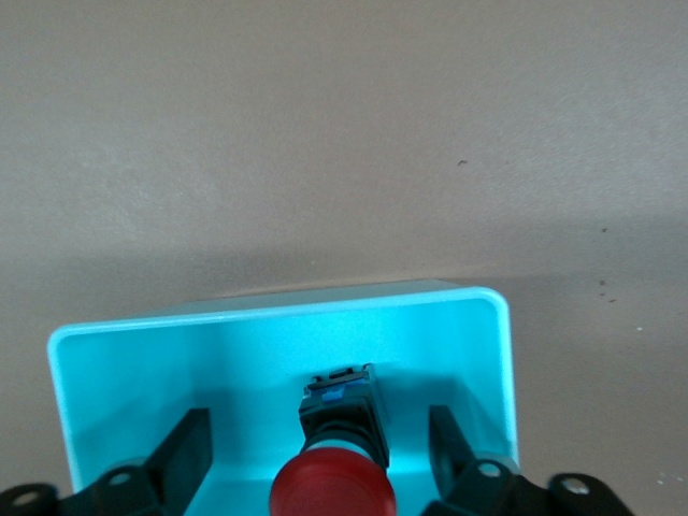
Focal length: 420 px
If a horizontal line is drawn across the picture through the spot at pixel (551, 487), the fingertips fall above it.
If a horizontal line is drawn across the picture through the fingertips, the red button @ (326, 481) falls below it.
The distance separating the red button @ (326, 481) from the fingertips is 0.04 metres.
